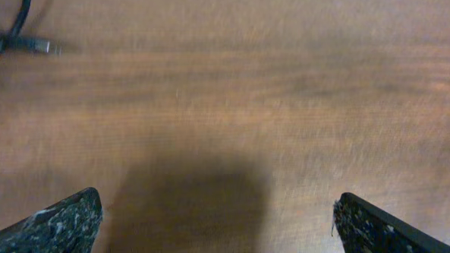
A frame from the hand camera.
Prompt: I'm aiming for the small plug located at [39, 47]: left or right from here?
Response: left

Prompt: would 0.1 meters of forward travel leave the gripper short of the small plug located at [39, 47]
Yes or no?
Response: no

